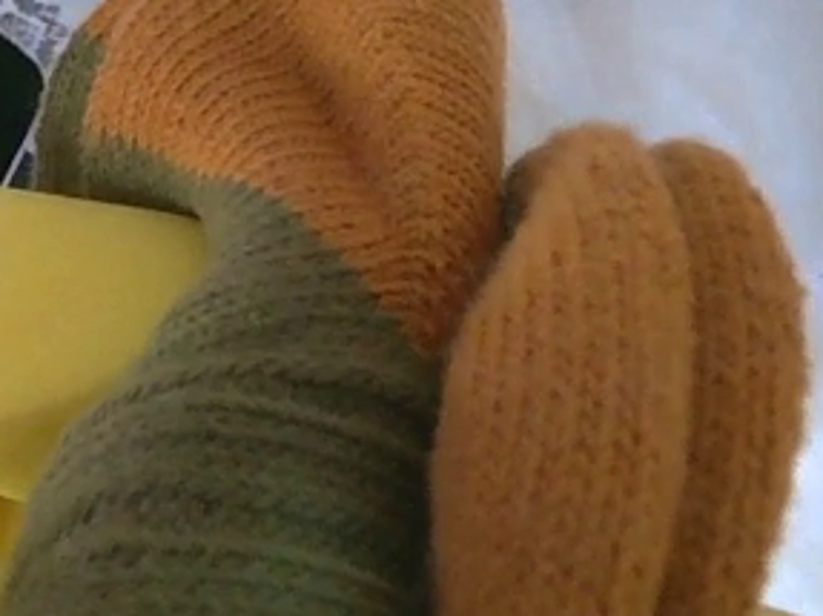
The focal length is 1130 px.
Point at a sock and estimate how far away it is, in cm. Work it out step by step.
Location: (620, 419)
Edges: (434, 477), (774, 528)
Span in pixels = √((774 - 434)² + (528 - 477)²) = 344 px
True span ≈ 1.9 cm
Distance = focal length · true span / span in pixels = 1130 · 1.9 / 344 = 6.2 cm
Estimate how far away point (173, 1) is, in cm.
10.3
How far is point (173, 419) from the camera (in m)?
0.076
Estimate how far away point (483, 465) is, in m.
0.067
